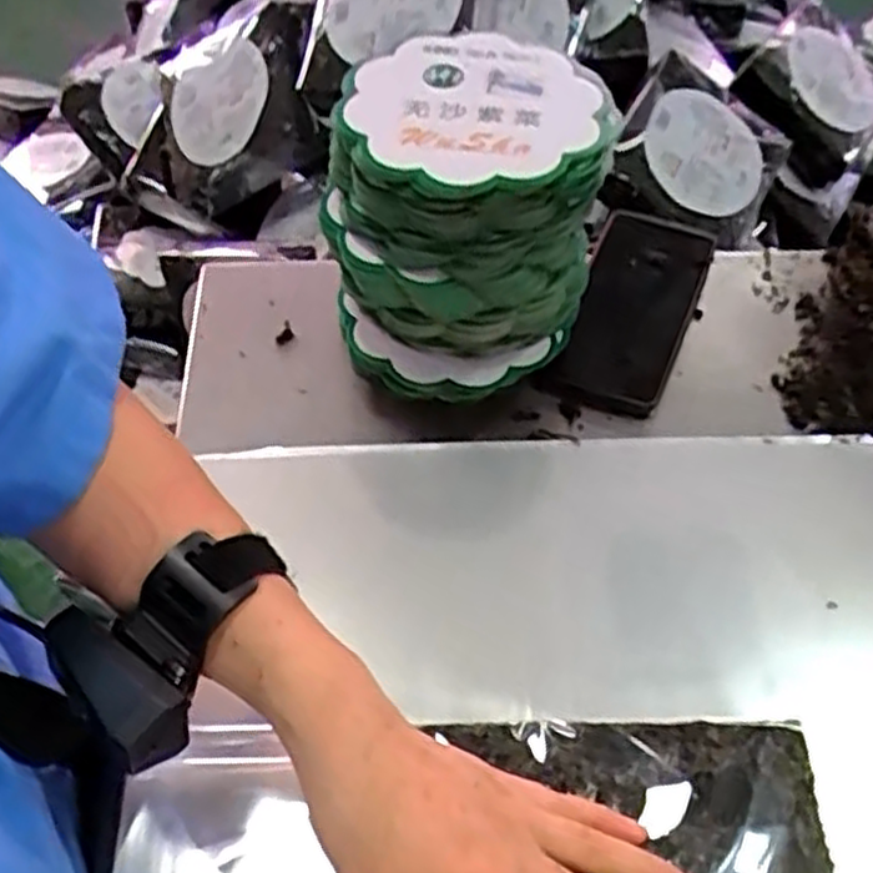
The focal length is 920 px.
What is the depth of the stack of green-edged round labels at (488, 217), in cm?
53.7
